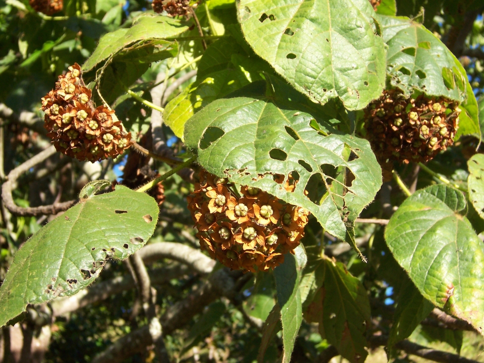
Check whether the width of the seed pod at x=245, y=223 is under 39mm.
No.
How wide should I open the fingers to get around the plant stem at x=166, y=175?
4mm.
Estimate the camera's range to the plant stem at x=166, y=175.
514mm.
What's the distance to the leaf with holes at x=286, y=153 from the camera position?
468mm.
